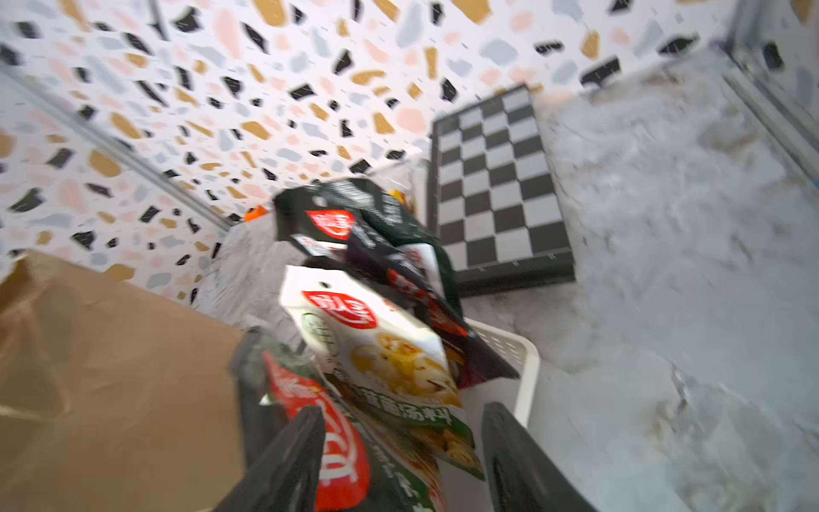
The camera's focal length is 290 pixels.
the chessboard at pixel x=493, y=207 separation from fingertips: 34.7 centimeters
